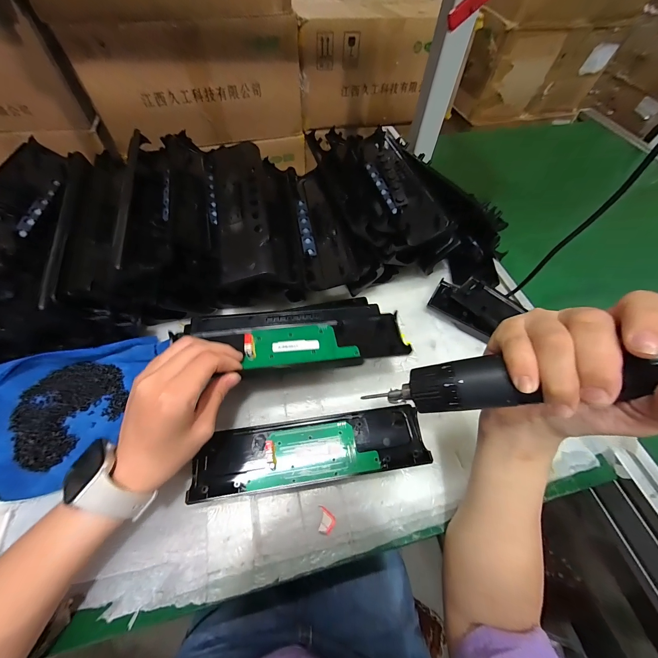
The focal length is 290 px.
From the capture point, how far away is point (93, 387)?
1.136 feet

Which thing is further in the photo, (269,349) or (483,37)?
(483,37)

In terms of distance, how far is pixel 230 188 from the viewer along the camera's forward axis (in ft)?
1.302

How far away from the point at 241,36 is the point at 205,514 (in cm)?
100.5

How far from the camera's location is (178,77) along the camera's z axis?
755mm

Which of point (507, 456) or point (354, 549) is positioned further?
point (354, 549)

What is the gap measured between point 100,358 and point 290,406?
0.244 m

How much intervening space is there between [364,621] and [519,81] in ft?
5.023

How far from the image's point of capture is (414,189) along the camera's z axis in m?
0.408

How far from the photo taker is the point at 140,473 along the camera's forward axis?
219 mm

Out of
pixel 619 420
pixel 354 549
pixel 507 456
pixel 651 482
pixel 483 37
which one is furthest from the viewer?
pixel 483 37

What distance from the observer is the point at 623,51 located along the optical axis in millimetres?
1459

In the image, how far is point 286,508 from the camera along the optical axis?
0.960ft

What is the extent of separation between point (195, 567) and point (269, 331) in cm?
22.8

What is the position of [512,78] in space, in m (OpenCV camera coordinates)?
(0.638, -0.869, 1.009)

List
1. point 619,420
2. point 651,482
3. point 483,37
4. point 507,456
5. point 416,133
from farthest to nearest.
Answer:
point 483,37
point 416,133
point 651,482
point 507,456
point 619,420

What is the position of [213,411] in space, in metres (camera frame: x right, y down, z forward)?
(-0.101, 0.072, 0.254)

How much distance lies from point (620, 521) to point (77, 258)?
2.316 ft

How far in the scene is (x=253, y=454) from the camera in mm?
316

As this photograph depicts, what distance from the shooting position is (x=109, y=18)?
63.7 cm

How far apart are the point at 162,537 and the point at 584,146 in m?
1.325

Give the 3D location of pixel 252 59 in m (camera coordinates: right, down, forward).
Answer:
(-0.201, -0.707, 0.762)

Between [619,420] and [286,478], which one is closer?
[619,420]
